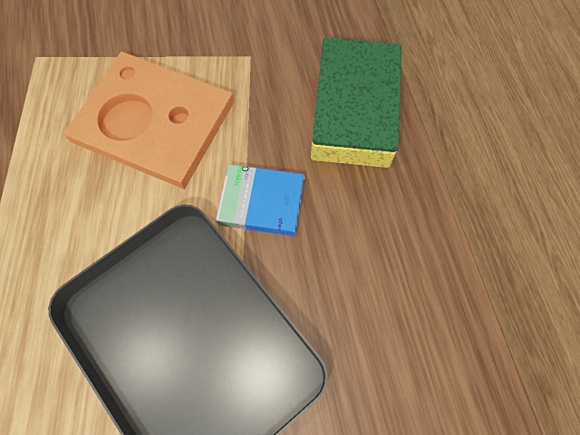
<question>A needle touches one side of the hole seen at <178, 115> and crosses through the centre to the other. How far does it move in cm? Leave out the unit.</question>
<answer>1.7</answer>
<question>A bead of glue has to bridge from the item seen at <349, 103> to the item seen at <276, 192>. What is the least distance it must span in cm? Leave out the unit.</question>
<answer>2.0</answer>
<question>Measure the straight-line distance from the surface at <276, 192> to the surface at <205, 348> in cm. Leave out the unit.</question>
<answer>13.2</answer>
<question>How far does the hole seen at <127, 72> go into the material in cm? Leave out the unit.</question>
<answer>0.4</answer>
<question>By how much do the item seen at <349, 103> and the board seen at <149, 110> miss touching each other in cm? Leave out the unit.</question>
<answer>7.4</answer>
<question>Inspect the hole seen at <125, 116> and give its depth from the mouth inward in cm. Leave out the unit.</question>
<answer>1.1</answer>
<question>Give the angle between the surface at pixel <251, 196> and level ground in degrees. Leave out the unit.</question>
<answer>0</answer>
